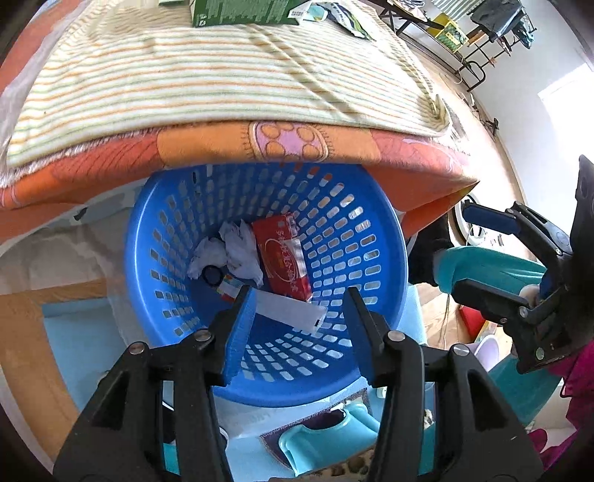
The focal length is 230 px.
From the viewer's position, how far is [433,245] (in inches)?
19.49

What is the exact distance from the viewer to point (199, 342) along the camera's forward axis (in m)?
0.071

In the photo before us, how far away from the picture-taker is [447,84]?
4.513 feet

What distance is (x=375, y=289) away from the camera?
0.234 m

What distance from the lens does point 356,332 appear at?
0.314ft

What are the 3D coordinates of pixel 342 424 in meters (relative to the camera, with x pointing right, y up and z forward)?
(0.090, -0.387, 0.338)

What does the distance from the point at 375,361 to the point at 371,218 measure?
0.197 m

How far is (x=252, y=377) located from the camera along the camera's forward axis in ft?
0.541

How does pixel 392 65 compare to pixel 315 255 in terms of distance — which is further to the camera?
pixel 315 255

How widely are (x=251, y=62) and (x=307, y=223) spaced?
0.246m

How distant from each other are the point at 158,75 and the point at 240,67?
6.0 cm

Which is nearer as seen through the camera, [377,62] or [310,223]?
[377,62]

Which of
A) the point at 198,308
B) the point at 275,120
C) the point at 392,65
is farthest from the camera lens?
the point at 198,308

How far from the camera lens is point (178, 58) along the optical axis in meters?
0.111

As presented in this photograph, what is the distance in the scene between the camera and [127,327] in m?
0.298

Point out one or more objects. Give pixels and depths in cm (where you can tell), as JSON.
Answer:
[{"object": "small dark ring", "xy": [212, 276]}, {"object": "red carton", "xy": [283, 257], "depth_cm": 35.1}, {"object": "long white wrapper", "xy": [290, 313], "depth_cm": 31.6}]

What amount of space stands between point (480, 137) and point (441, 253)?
1.691 metres

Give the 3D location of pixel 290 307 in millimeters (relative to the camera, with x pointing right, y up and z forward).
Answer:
(-10, -106, 319)
